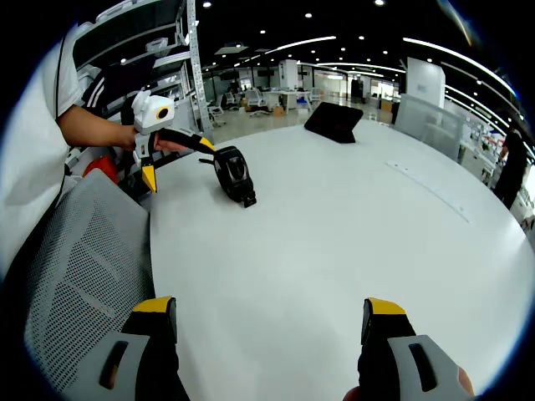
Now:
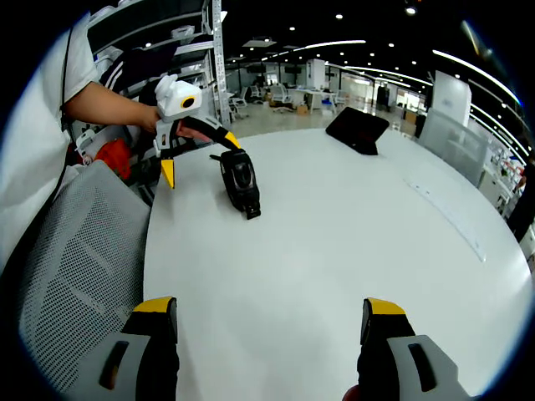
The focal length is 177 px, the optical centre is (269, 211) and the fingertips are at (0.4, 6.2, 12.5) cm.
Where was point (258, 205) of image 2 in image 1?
[253, 193]
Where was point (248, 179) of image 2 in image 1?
[242, 171]
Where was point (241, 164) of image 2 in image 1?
[234, 158]
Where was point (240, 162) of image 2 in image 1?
[233, 156]
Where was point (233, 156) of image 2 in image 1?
[226, 152]
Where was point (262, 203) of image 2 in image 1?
[255, 193]
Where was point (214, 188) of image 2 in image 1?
[209, 186]
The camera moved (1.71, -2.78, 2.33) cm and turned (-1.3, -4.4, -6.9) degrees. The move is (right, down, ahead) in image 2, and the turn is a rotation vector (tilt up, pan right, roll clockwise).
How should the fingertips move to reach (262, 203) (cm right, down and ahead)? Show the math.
Match in image 1: (255, 193)
Lens distortion: small
With the camera's turn undone = (255, 193) rotated by (1.3, 4.4, 6.9) degrees = (271, 188)
Disparity in y = 188 - 203 = -15 px
Pixels from centre = 188 - 211 = -23 px
Depth = (focal length * move down - pixels from centre * move ahead) / disparity = (177 * (-2.78) - (-23) * 2.33) / (-15) = (-492.06 - (-53.59)) / (-15) = -438.47 / (-15) = 29.2 cm
Right of the camera: about -1.3 cm
Down from the camera: about -1.4 cm
From the fingertips = (right, down, depth) - fingertips = (-1.3, -1.4, 29.2) - (0.4, 6.2, 12.5) = (-1.7, -7.6, 16.7) cm
Is that point where the fingertips would close? no
